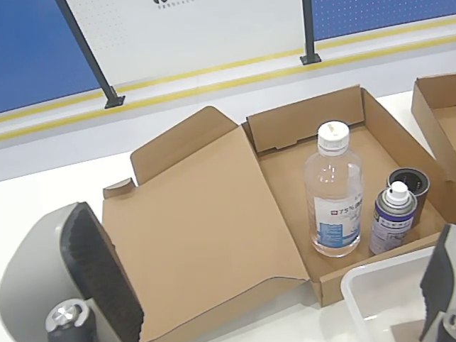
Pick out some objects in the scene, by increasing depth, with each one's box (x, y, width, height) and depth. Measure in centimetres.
clear plastic bottle: [304, 121, 59, 136], 35.1 cm
spray can: [369, 181, 48, 74], 36.4 cm
black cylindrical container: [387, 167, 43, 59], 42.5 cm

